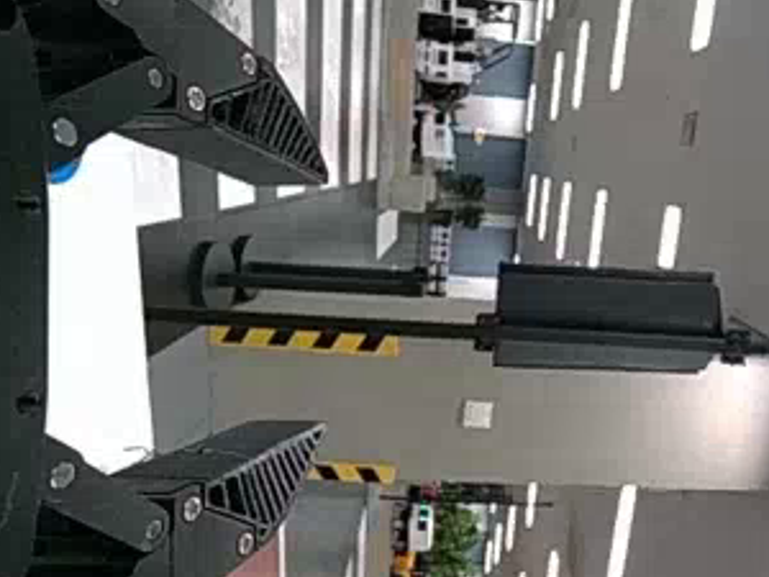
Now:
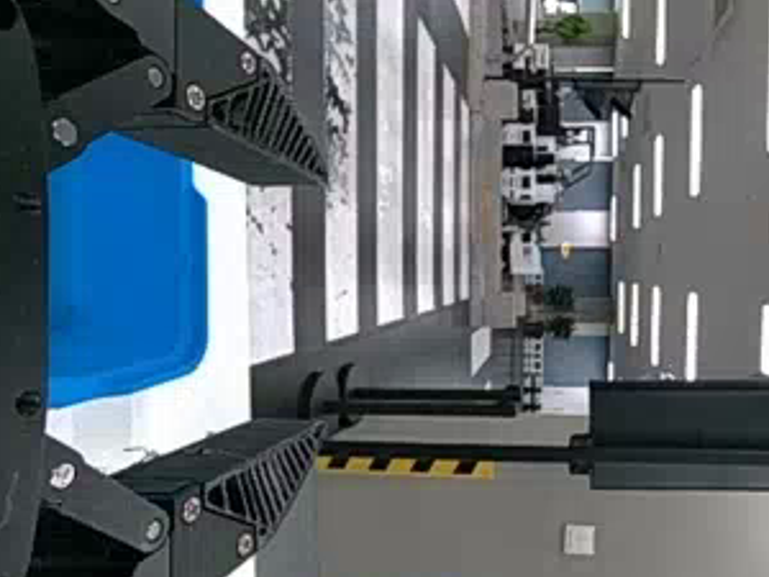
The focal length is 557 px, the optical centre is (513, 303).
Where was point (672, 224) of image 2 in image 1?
[589, 118]
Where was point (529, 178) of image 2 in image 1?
[446, 53]
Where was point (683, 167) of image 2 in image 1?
[606, 59]
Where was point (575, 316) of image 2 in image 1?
[485, 207]
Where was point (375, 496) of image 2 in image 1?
[276, 371]
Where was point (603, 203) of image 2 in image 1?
[521, 91]
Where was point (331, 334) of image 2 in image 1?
[224, 203]
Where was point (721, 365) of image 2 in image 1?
[621, 263]
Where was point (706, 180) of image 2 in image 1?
[627, 75]
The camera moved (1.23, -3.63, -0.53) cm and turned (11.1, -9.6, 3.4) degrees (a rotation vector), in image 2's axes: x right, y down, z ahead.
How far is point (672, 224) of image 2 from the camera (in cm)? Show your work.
Same point in image 1: (589, 118)
Lens distortion: small
Corrected for the turn = (589, 118) rotated by (-11.1, 9.6, -3.4) degrees = (674, 221)
Parallax in y = 221 - 224 = -3 px, too small to triangulate
Depth by eye ≈ 764.8 cm
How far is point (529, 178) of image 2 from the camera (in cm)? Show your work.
Same point in image 1: (446, 53)
Lens distortion: small
Corrected for the turn = (446, 53) rotated by (-11.1, 9.6, -3.4) degrees = (531, 176)
Parallax in x = 531 - 529 = 2 px, too small to triangulate
Depth by eye ≈ 925.3 cm
